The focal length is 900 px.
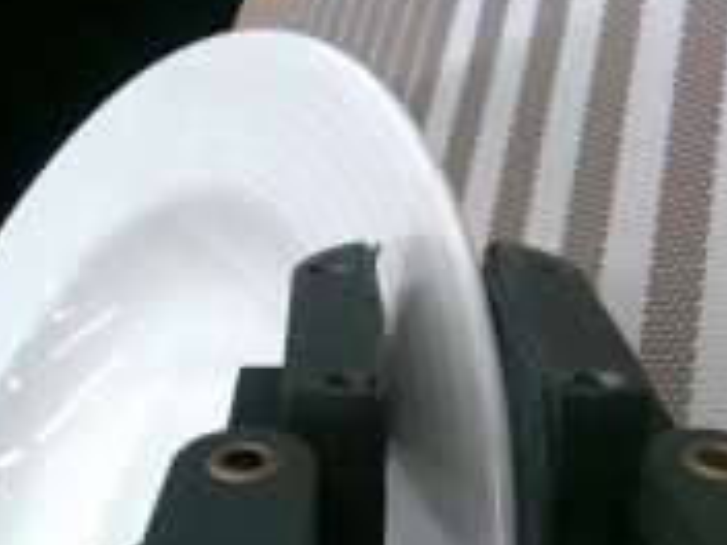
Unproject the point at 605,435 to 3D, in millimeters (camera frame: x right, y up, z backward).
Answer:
(20, -14, -75)

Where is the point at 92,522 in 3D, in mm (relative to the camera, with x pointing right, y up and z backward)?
(-61, -56, -200)

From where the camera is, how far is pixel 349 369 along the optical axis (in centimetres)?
7.9

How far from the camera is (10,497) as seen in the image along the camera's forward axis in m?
0.215

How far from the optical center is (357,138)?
0.415 feet

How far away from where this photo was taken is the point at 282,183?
0.157 m

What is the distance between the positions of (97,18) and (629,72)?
0.968 metres

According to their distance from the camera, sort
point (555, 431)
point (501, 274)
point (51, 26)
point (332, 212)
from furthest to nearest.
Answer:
point (51, 26)
point (332, 212)
point (501, 274)
point (555, 431)

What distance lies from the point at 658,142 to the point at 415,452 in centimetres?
11.3

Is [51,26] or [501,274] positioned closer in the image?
[501,274]

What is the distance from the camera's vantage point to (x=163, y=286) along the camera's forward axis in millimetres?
198

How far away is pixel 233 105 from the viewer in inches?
6.78

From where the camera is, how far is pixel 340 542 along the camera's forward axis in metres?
0.079

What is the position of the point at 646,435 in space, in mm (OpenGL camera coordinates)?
(24, -14, -75)

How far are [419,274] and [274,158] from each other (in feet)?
0.232

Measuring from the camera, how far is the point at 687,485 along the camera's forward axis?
0.068 metres

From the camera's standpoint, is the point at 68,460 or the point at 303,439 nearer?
the point at 303,439

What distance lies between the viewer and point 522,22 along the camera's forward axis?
234 millimetres

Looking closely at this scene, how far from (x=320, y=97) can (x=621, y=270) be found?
70 millimetres

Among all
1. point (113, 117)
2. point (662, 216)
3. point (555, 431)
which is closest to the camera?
point (555, 431)

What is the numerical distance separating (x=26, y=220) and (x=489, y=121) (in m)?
0.119

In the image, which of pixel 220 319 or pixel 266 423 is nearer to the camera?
pixel 266 423

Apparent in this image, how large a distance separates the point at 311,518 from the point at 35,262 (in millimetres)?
173
